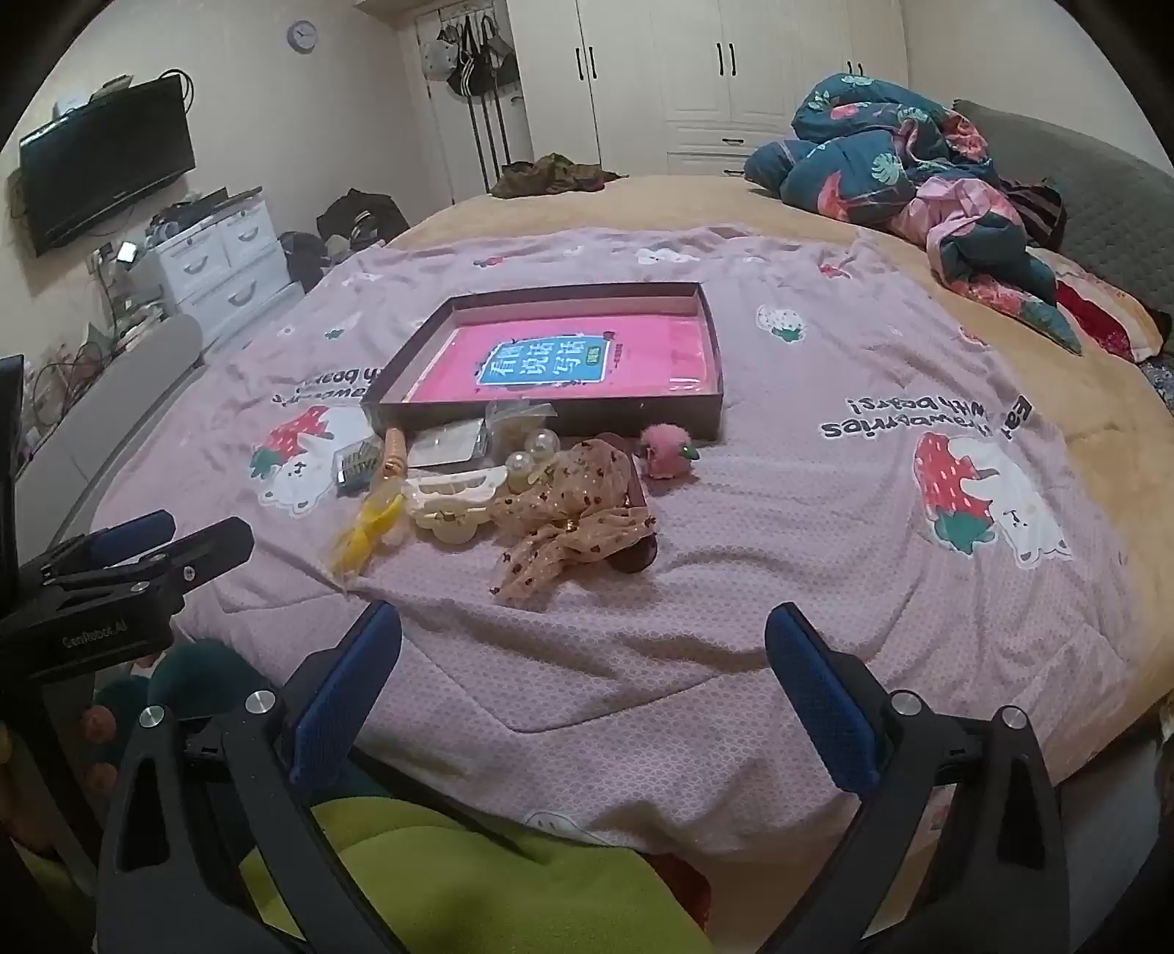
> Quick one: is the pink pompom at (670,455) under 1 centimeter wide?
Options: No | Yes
No
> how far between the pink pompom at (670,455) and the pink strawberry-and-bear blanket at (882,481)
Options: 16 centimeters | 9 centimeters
16 centimeters
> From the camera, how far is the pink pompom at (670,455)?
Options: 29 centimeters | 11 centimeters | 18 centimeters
29 centimeters
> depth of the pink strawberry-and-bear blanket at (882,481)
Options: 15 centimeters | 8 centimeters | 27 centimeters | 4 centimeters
27 centimeters
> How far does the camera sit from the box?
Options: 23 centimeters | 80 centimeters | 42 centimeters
42 centimeters
